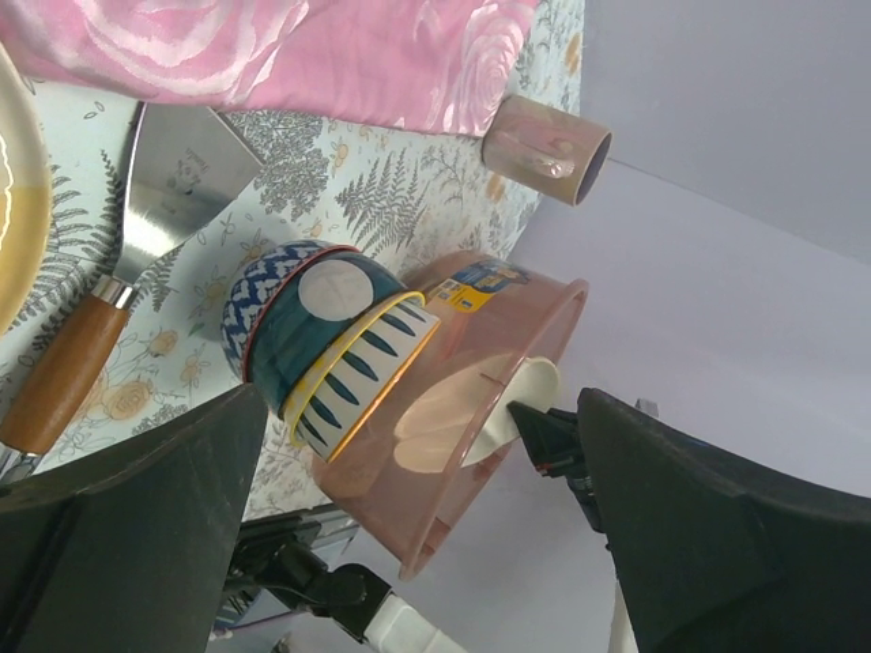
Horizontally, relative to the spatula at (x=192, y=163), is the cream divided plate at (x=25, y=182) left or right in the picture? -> left
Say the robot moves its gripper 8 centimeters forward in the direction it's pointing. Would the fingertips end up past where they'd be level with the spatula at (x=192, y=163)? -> No.
